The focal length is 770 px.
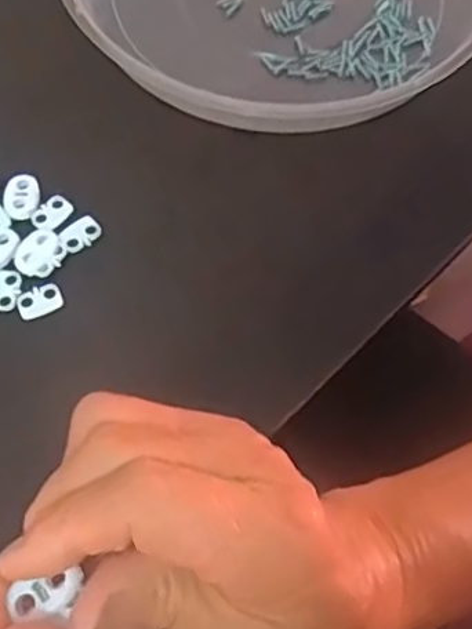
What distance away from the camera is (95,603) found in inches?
8.17

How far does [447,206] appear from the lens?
39.9cm

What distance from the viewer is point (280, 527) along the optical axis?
20.1cm

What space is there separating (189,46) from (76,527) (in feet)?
0.905

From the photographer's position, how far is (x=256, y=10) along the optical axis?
15.96 inches

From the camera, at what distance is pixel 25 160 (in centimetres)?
35.8

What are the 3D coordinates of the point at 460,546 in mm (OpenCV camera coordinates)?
(73, 75, 258)

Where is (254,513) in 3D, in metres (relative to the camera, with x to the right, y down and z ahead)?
(0.005, 0.050, 0.201)

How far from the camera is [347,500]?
271mm

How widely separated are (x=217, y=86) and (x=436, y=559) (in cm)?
24.6

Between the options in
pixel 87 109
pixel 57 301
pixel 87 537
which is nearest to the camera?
pixel 87 537

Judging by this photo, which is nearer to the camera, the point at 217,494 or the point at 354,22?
the point at 217,494

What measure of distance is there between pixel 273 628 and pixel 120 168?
0.218 metres

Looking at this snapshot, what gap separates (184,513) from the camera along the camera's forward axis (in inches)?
7.86

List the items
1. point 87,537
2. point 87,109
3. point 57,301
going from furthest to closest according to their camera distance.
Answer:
point 87,109
point 57,301
point 87,537

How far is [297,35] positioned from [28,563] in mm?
301

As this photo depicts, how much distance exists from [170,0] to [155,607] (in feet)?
1.037

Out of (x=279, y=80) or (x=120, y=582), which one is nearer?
(x=120, y=582)

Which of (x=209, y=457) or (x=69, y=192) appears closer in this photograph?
(x=209, y=457)

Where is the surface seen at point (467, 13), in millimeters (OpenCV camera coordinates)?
(126, -164, 406)

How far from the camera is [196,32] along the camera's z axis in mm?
401

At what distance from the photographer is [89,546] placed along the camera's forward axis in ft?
0.665

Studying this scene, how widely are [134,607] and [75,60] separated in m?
0.272
